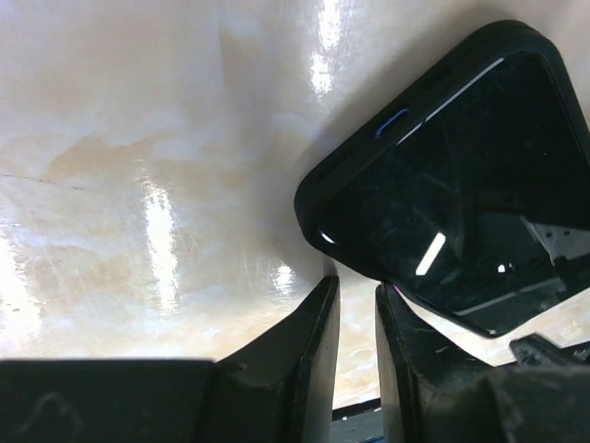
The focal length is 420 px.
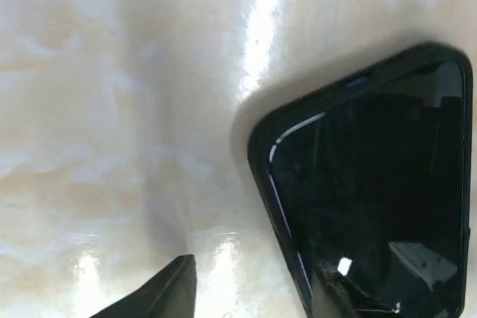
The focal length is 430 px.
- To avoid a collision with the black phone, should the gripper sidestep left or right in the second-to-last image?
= left
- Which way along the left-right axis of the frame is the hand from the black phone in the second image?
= left
